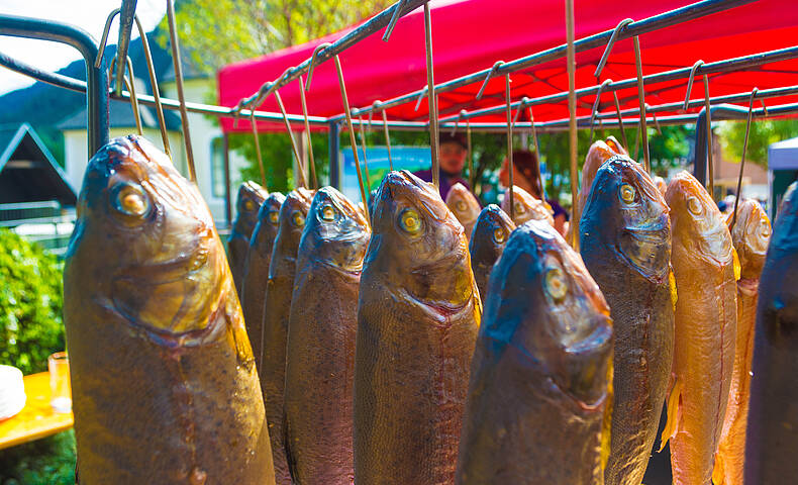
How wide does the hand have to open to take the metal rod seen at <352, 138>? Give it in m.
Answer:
0.003 meters
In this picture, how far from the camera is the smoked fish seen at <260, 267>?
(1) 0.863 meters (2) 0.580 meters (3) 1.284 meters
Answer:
2
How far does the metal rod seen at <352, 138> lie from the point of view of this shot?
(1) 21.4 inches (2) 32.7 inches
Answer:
1
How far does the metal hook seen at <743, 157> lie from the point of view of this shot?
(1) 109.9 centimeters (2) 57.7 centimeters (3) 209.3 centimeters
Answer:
2
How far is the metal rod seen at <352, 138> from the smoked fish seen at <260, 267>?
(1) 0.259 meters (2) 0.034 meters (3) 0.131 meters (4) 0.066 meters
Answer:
3
